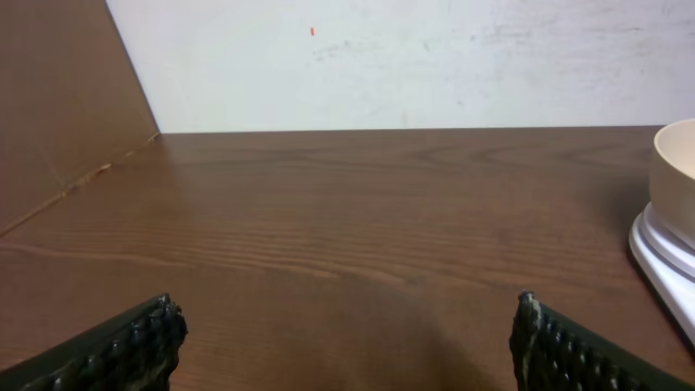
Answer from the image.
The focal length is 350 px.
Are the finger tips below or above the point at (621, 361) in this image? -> Above.
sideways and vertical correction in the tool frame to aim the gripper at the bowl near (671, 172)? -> Right: 9.0 inches and down: 0.9 inches.
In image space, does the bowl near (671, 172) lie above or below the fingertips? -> Above.
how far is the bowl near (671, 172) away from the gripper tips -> 11.1 inches.
